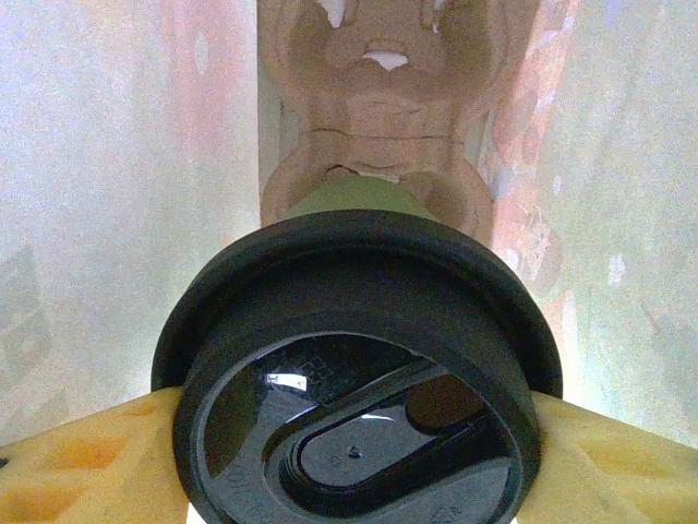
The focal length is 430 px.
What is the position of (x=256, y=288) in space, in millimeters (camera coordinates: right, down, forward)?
(-18, 5, 84)

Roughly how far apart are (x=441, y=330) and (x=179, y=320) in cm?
5.2

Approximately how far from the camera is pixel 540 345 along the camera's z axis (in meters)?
0.091

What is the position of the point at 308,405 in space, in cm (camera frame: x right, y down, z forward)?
(-0.7, 2.7, 8.2)

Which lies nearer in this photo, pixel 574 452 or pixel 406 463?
pixel 574 452

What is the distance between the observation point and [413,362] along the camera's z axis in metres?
0.078

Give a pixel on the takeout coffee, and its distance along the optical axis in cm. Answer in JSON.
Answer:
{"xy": [354, 371], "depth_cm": 8.0}

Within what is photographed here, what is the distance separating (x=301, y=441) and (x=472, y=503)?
3.6 cm

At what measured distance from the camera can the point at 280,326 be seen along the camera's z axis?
0.237ft

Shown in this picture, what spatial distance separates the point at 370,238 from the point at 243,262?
25 mm

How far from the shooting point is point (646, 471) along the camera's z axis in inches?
2.70

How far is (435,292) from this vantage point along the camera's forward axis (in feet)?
0.268

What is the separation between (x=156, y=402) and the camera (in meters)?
0.083

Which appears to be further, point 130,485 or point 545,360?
point 545,360

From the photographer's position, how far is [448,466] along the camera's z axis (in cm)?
8.1

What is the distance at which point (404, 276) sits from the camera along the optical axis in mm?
82

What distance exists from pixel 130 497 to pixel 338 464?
0.039 meters

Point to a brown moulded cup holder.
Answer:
(382, 98)
